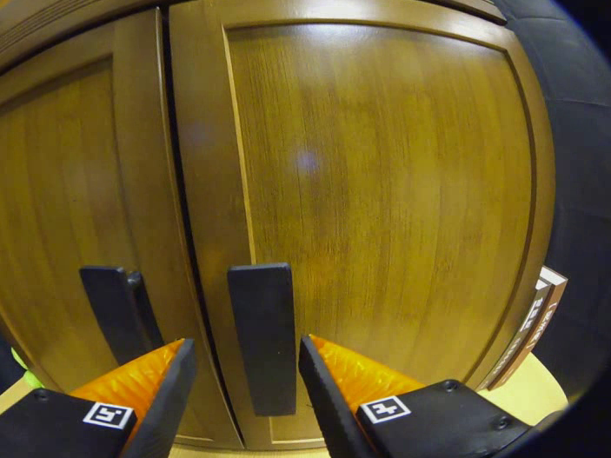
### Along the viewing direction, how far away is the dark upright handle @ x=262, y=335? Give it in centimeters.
14

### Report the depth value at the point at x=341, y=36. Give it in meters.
0.12

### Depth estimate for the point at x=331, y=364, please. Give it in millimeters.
110

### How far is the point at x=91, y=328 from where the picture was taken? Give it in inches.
6

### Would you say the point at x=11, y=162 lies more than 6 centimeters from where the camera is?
Yes

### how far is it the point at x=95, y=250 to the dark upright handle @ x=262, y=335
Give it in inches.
5

